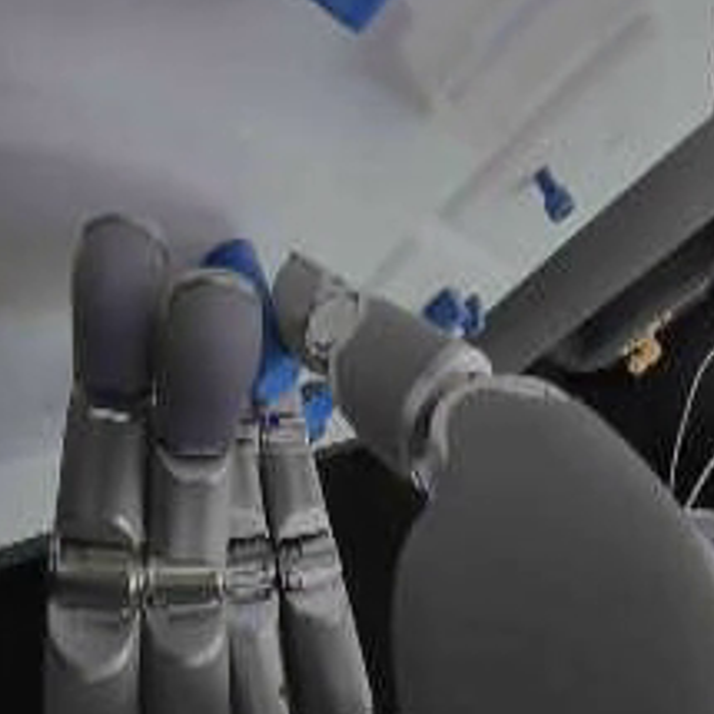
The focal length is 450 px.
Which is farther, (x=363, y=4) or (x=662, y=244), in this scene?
(x=662, y=244)

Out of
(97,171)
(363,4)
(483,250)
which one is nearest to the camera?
(363,4)

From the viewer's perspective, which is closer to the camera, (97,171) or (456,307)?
(97,171)

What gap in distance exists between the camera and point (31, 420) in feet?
0.499

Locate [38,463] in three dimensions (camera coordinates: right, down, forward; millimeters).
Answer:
(-149, 33, 175)

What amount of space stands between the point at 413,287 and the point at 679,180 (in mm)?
290

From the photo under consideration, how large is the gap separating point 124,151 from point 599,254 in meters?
0.429

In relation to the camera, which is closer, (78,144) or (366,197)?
(78,144)

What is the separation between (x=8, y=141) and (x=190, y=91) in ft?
0.143

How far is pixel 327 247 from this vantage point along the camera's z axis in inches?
7.15

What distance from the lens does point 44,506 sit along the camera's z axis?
0.676 ft

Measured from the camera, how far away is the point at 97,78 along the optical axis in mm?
85

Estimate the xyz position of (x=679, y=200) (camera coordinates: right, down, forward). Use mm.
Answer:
(324, -144, 383)

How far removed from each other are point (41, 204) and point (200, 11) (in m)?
0.054

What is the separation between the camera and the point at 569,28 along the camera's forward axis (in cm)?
13.5

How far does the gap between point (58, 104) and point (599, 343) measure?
147.7cm

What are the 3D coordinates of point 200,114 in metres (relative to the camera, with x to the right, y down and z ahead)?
(-0.040, -0.051, 0.108)

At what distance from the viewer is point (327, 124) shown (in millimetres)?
133

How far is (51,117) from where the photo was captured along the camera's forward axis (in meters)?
0.084

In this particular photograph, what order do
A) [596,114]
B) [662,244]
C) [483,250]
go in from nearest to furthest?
[596,114] → [483,250] → [662,244]

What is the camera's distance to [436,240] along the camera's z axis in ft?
0.718

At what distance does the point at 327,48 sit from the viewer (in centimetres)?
11.2

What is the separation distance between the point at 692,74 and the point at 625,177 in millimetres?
80
